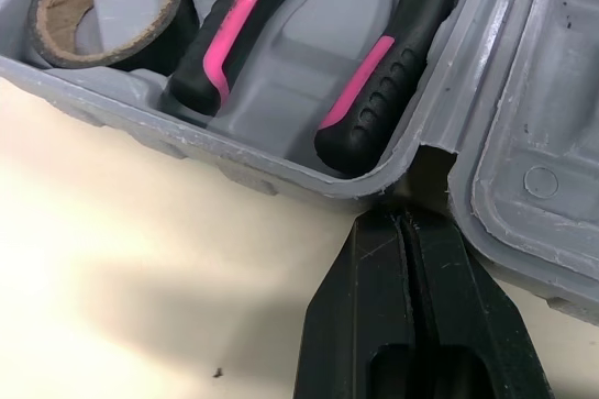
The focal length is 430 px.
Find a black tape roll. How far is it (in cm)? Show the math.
Position in the image: (106, 8)
Opposite edges: (31, 4), (196, 14)
Span in the image = √((196 - 31)² + (14 - 4)²) = 165 px
Physical span ≈ 4.0 cm
Distance from the camera = focal length × physical span / span in the image = 430 × 4.0 / 165 = 10.4 cm
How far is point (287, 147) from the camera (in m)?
0.099
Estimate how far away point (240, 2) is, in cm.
10.3
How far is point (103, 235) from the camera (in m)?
0.102
